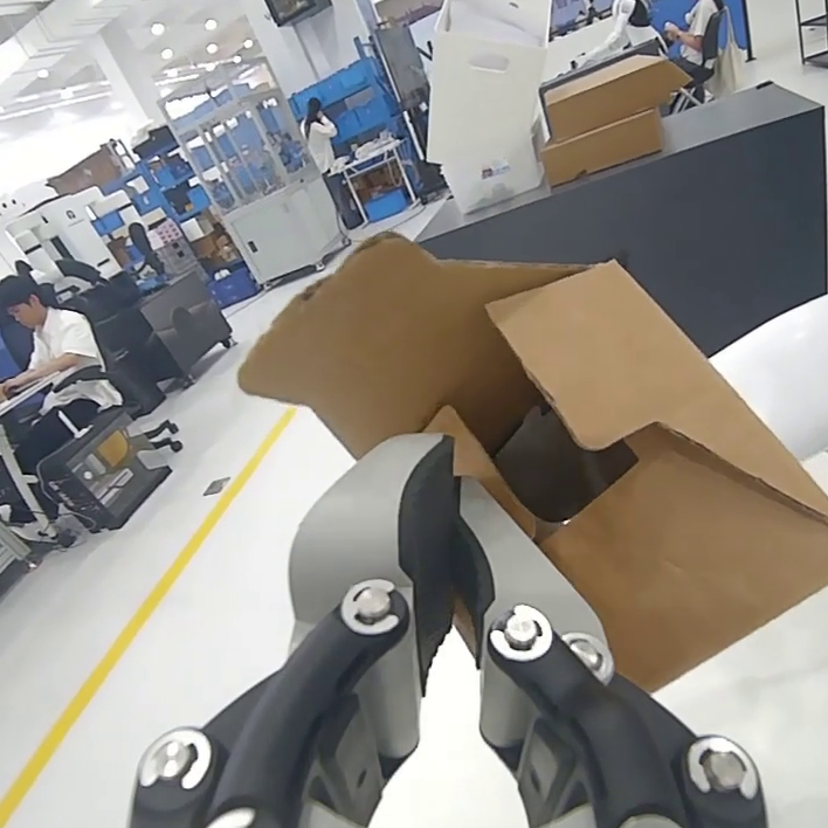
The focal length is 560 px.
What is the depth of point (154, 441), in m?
3.317
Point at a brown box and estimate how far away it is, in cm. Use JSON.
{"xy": [619, 143], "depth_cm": 97.7}
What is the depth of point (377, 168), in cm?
659.7
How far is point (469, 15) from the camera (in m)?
1.015
